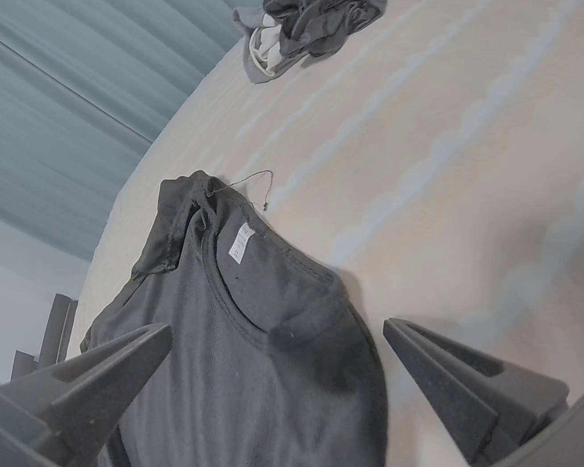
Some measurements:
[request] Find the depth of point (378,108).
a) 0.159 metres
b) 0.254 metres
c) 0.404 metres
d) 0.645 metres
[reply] a) 0.159 metres
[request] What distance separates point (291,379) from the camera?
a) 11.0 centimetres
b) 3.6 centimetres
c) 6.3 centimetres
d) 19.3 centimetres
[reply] a) 11.0 centimetres
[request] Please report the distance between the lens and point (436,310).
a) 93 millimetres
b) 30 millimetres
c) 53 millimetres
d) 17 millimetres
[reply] a) 93 millimetres
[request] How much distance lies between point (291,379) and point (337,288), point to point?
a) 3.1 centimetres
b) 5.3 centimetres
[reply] b) 5.3 centimetres
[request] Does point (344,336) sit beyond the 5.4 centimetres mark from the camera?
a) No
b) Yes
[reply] b) Yes
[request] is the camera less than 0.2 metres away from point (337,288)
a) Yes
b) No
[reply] a) Yes
